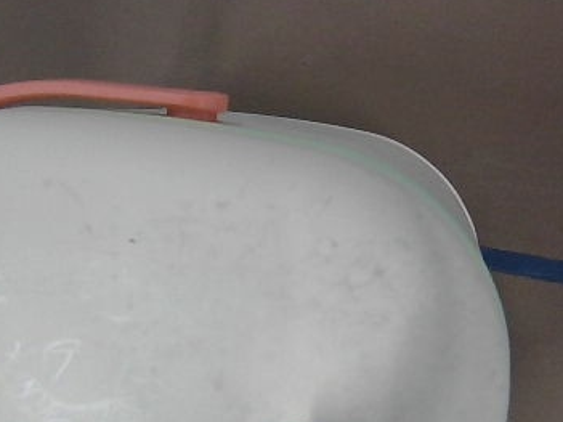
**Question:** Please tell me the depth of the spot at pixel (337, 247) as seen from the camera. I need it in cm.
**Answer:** About 16.0 centimeters

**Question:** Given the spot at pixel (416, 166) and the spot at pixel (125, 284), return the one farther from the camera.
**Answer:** The spot at pixel (416, 166)

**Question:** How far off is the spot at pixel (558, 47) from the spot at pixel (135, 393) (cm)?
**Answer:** About 22.9 centimeters

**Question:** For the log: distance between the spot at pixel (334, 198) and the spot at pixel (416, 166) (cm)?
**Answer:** About 12.0 centimeters

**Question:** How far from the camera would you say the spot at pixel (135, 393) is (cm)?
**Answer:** About 17.0 centimeters

